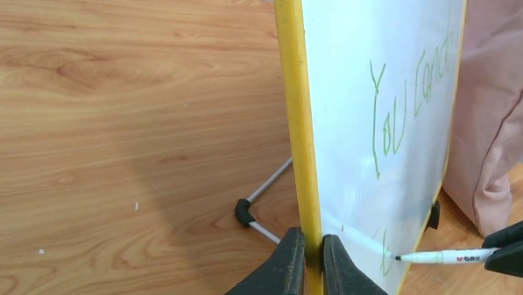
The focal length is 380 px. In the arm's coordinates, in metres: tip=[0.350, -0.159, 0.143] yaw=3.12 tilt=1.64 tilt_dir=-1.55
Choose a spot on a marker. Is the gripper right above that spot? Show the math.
Marker: at (449, 255)
Where the gripper would land: (314, 240)
Error right in the picture ≈ 0.126 m
Error up in the picture ≈ 0.064 m (measured parallel to the ground, though from here the point appears below the landing spot)
Picture right, in the arm's axes = (cos(yaw), sin(yaw)) = (cos(3.12), sin(3.12)) = (-1.000, 0.022)
Picture up, in the arm's axes = (-sin(yaw), cos(yaw)) = (-0.022, -1.000)
Move = error right · picture right + error up · picture up = 0.126 · (-1.000, 0.022) + 0.064 · (-0.022, -1.000) = (-0.127, -0.061) m
Target = tip + move = (0.350, -0.159) + (-0.127, -0.061) = (0.223, -0.220) m
Distance to move = √((-0.127)² + (-0.061)²) = 0.141 m
Lined up (within 0.02 m)? 0.141 ≥ 0.02, so no
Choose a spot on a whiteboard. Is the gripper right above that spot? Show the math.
Whiteboard: at (382, 23)
Where the gripper would land: (314, 240)
Error right in the picture ≈ -0.002 m
Error up in the picture ≈ 0.068 m
Picture right, in the arm's axes = (cos(yaw), sin(yaw)) = (cos(3.12), sin(3.12)) = (-1.000, 0.022)
Picture up, in the arm's axes = (-sin(yaw), cos(yaw)) = (-0.022, -1.000)
Move = error right · picture right + error up · picture up = -0.002 · (-1.000, 0.022) + 0.068 · (-0.022, -1.000) = (0.001, -0.068) m
Target = tip + move = (0.350, -0.159) + (0.001, -0.068) = (0.351, -0.227) m
Distance to move = √(0.001² + (-0.068)²) = 0.068 m
Lined up (within 0.02 m)? 0.068 ≥ 0.02, so no
